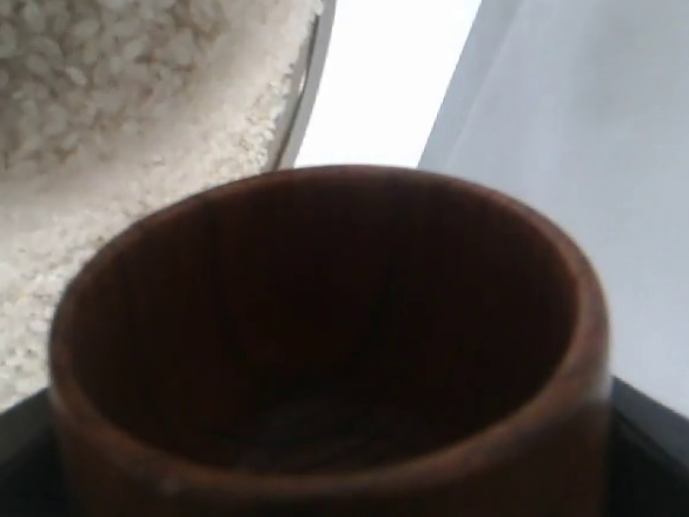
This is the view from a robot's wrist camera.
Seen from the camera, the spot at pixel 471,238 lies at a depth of 10.6 cm.
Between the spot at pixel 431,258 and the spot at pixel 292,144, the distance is 6.6 cm.
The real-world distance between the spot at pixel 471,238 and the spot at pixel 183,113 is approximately 7.1 cm.
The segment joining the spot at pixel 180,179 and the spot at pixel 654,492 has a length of 11.0 cm.
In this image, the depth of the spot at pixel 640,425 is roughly 8.0 cm.
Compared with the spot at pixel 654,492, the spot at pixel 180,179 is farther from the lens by 6.0 cm.
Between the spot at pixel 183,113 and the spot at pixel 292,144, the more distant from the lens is the spot at pixel 292,144.
